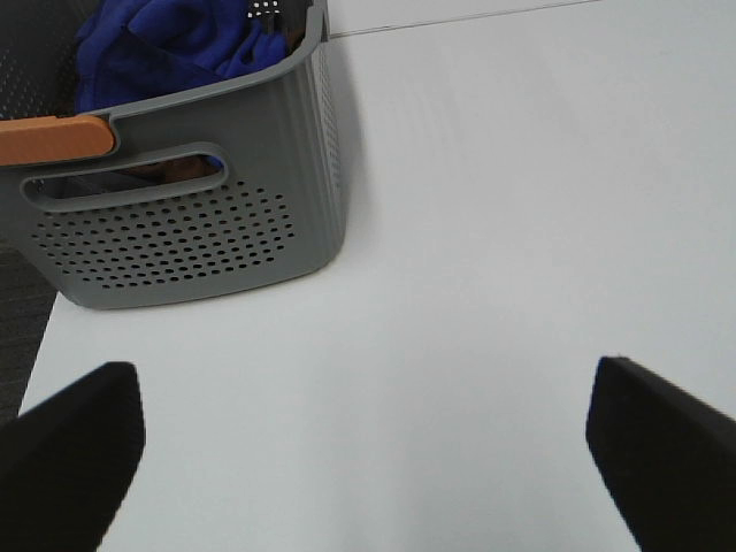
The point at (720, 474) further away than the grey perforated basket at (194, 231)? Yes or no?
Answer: no
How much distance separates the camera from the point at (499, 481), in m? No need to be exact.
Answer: 0.35 meters
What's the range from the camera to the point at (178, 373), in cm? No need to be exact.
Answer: 42 centimeters
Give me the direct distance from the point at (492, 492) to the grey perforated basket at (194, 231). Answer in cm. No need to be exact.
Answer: 25 centimeters
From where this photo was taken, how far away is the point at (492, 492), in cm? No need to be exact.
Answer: 34 centimeters
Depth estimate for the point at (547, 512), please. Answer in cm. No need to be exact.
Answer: 33 centimeters
